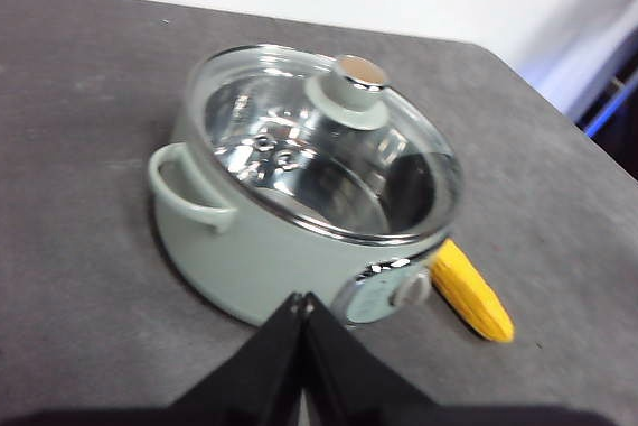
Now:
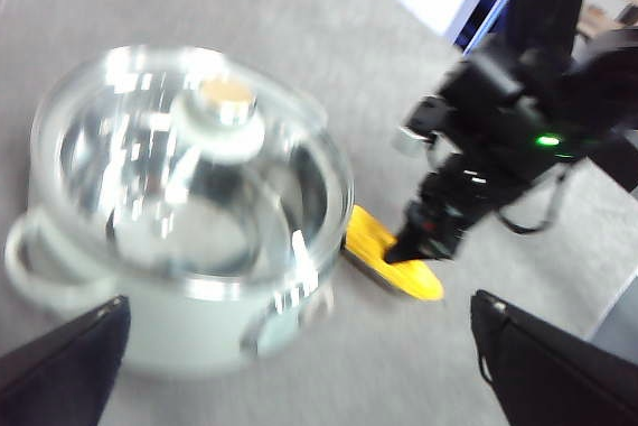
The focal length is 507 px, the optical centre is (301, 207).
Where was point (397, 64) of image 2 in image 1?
[510, 126]
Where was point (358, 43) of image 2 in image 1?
[472, 101]
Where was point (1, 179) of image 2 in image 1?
[141, 144]
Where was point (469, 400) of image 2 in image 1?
out of view
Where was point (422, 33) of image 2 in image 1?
[538, 105]
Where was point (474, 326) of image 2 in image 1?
on the gripper
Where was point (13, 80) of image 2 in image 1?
[165, 74]
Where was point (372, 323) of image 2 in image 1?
[458, 344]
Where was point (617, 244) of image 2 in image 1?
out of view
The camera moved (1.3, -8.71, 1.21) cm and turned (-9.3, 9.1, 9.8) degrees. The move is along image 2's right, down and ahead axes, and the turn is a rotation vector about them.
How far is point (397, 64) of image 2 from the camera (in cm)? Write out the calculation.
In image 1: (510, 126)
Lens distortion: small
With the camera's turn undone = (510, 126) rotated by (9.3, -9.1, -9.8) degrees = (405, 17)
Shift in y = 17 − 64 = -47 px
Pixels from centre = 17 − 207 = -190 px
Depth = (focal length × move down − pixels from centre × move ahead) / shift = (507 × (-8.71) − (-190) × 1.21) / (-47) = (-4415.97 − (-229.9)) / (-47) = -4186.07 / (-47) = 89.1 cm
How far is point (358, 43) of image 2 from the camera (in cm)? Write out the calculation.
In image 1: (472, 101)
Lens distortion: small
With the camera's turn undone = (472, 101) rotated by (9.3, -9.1, -9.8) degrees = (365, -4)
Shift in y = -4 − 43 = -47 px
Pixels from centre = -4 − 207 = -211 px
Depth = (focal length × move down − pixels from centre × move ahead) / shift = (507 × (-8.71) − (-211) × 1.21) / (-47) = (-4415.97 − (-255.31)) / (-47) = -4160.66 / (-47) = 88.5 cm
